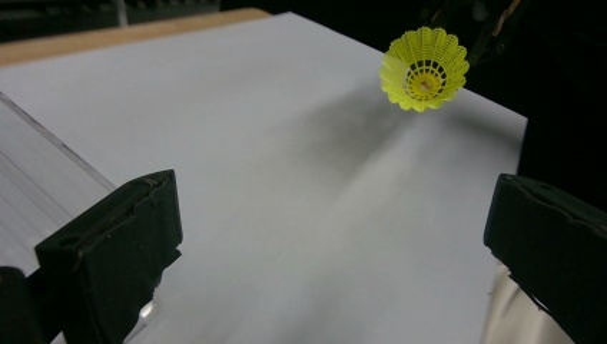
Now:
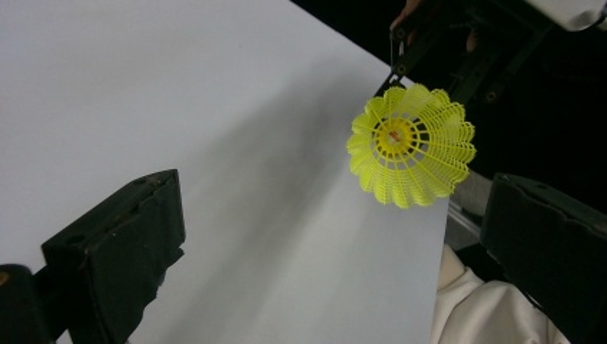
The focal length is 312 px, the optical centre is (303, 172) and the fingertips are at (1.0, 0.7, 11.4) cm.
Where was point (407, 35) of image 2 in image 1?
[432, 14]
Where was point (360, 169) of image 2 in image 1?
[401, 102]
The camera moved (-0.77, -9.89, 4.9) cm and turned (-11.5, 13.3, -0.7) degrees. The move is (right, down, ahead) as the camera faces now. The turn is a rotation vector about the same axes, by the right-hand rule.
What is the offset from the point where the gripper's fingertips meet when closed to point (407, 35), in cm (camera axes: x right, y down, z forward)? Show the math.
Same point in image 1: (432, 14)
Lens distortion: small
With the camera's turn undone = (432, 14) rotated by (11.5, -13.3, 0.7) degrees = (366, -58)
Parallax in y = -58 − 35 = -93 px
Pixels from centre = -58 − 172 = -230 px
Depth = (focal length × move down − pixels from centre × move ahead) ÷ parallax = (312 × (-9.89) − (-230) × 4.9) ÷ (-93) = (-3085.68 − (-1127)) ÷ (-93) = -1958.68 ÷ (-93) = 21.1 cm
Right of the camera ≈ 7.1 cm
Down from the camera ≈ -9.4 cm
From the fingertips = (right, down, depth) − fingertips = (7.1, -9.4, 21.1) − (1.0, 0.7, 11.4) = (6.1, -10.1, 9.7) cm
Between the fingers? no
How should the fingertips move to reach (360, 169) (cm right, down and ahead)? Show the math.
Same point in image 1: (401, 102)
Lens distortion: small
With the camera's turn undone = (401, 102) rotated by (11.5, -13.3, 0.7) degrees = (330, 38)
Parallax in y = 38 − 169 = -131 px
Pixels from centre = 38 − 172 = -134 px
Depth = (focal length × move down − pixels from centre × move ahead) ÷ parallax = (312 × (-9.89) − (-134) × 4.9) ÷ (-131) = (-3085.68 − (-656.6)) ÷ (-131) = -2429.08 ÷ (-131) = 18.5 cm
Right of the camera = (x − centre x) × depth ÷ focal length = (360 − 303) × 18.5 ÷ 312 = 3.4 cm
Down from the camera = (y − centre y) × depth ÷ focal length = (169 − 172) × 18.5 ÷ 312 = -0.2 cm
From the fingertips = (right, down, depth) − fingertips = (3.4, -0.2, 18.5) − (1.0, 0.7, 11.4) = (2.4, -0.9, 7.1) cm
Between the fingers? no
